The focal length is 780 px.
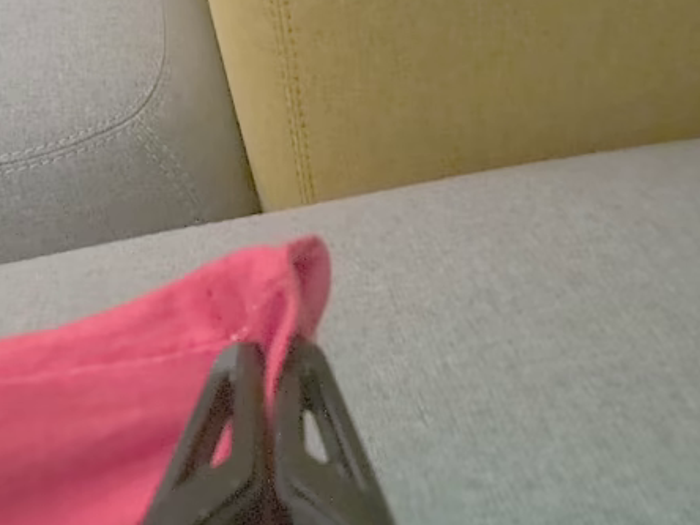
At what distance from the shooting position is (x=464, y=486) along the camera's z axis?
7.22 inches

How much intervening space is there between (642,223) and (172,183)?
0.255 meters

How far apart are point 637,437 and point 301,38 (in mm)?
225

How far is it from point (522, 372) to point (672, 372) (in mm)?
37

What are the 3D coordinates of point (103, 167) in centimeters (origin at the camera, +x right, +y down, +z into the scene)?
(-13.3, -5.1, 40.9)

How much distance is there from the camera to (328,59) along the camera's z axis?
0.347 m

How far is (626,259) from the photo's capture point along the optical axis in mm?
248

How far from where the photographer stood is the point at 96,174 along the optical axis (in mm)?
408

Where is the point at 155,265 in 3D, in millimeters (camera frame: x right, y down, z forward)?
(-70, 1, 276)

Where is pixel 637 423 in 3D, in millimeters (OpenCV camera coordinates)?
(70, 40, 196)

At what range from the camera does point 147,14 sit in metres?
0.490

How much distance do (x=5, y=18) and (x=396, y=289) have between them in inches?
13.78

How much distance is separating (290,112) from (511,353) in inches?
7.92

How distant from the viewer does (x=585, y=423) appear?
7.74 inches

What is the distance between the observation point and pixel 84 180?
1.331 ft

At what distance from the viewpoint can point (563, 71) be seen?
14.23 inches

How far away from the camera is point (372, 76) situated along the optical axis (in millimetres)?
350
